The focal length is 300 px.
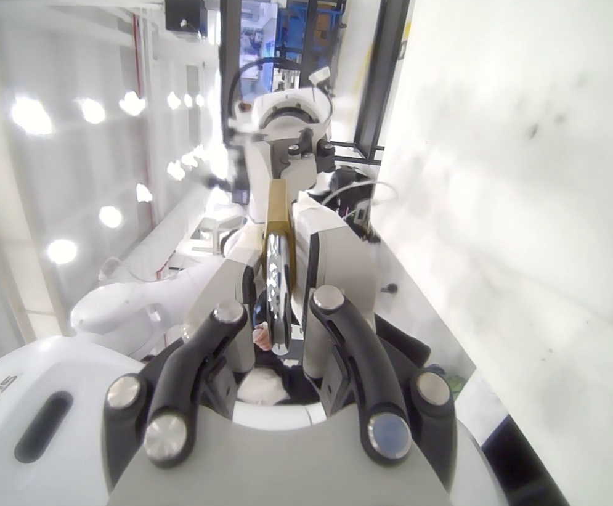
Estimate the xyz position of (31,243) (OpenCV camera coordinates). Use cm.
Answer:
(-312.6, -10.0, 306.1)

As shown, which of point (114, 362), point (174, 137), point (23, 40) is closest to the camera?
point (114, 362)

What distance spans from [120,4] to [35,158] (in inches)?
86.30

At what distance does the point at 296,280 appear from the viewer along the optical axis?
11.8 cm

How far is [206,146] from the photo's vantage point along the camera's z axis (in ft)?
18.25

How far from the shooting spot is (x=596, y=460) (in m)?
0.18

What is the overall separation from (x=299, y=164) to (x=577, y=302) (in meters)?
0.21

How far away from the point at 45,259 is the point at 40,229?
37.7cm

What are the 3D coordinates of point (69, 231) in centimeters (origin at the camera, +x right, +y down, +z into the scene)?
(-319.1, -28.0, 370.1)

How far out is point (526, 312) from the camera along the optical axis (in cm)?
24.1

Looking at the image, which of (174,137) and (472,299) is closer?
(472,299)

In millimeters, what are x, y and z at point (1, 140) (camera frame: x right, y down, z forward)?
(-3002, -1100, 2520)

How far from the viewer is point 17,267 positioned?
319.9cm

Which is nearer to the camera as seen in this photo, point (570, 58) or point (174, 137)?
point (570, 58)

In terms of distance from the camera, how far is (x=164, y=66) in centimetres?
448.3

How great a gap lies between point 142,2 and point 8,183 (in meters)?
2.75

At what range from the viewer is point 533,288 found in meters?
0.24

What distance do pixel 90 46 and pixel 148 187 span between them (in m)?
2.21

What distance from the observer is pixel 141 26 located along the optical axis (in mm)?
3911

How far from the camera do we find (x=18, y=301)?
3.21m

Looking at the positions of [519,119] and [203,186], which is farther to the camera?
[203,186]

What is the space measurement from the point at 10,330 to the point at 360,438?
4819mm

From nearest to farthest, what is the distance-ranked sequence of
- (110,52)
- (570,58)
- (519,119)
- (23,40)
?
(570,58), (519,119), (23,40), (110,52)
